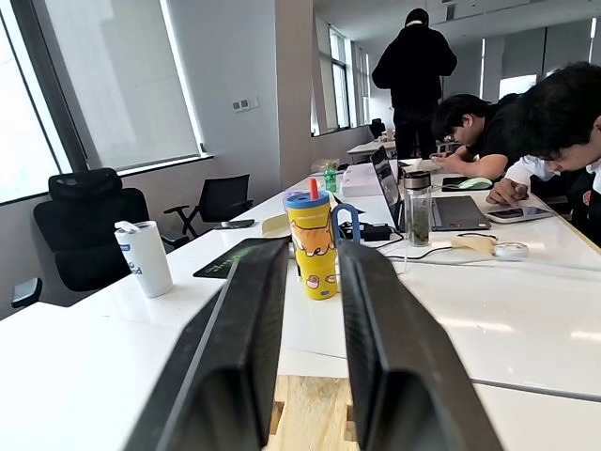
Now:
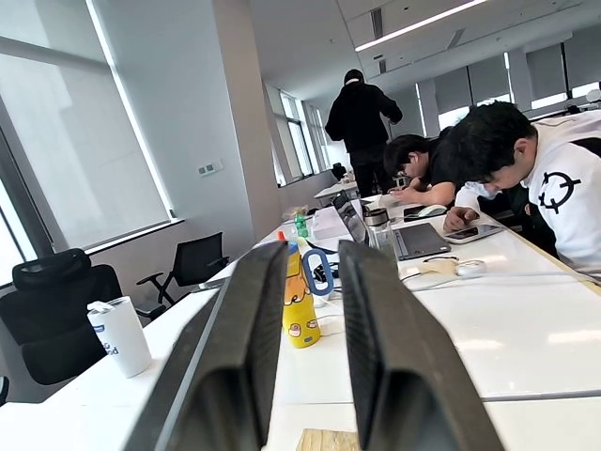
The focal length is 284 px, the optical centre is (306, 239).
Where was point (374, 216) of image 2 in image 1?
[414, 178]
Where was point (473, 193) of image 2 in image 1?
[528, 170]
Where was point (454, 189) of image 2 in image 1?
[505, 163]
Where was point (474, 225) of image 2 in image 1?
[520, 206]
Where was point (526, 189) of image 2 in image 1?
[591, 174]
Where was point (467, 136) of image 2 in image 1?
[543, 102]
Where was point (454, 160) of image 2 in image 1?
[521, 127]
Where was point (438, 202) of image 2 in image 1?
[483, 175]
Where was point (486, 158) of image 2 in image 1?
[559, 131]
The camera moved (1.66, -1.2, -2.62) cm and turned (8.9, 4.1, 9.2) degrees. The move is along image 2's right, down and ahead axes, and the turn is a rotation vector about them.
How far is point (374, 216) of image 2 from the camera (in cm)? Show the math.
Match in image 1: (414, 178)
Lens distortion: small
Without the rotation = (414, 178) rotated by (-8.9, -4.1, -9.2) degrees = (382, 210)
Shift in x = 382 - 374 = 8 px, too small to triangulate
Depth ≈ 74.7 cm
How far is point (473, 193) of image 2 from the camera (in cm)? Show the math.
Match in image 1: (528, 170)
Lens distortion: small
Without the rotation = (528, 170) rotated by (-8.9, -4.1, -9.2) degrees = (481, 187)
Shift in x = 481 - 473 = 8 px, too small to triangulate
Depth ≈ 108.2 cm
